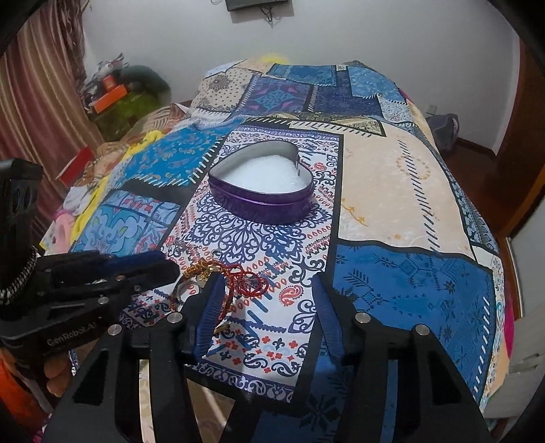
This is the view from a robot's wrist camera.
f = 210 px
Q: Say which is nearer to the lens: the point at (116, 285) or the point at (285, 99).
A: The point at (116, 285).
Q: Roughly how much farther back than the point at (314, 210) is the point at (146, 112)?
A: 116.3 centimetres.
Q: camera distance: the point at (234, 230) less than the point at (94, 179)? True or false?
A: True.
Q: So how far away from us is the point at (413, 187) in this picture?
A: 20.7 centimetres.
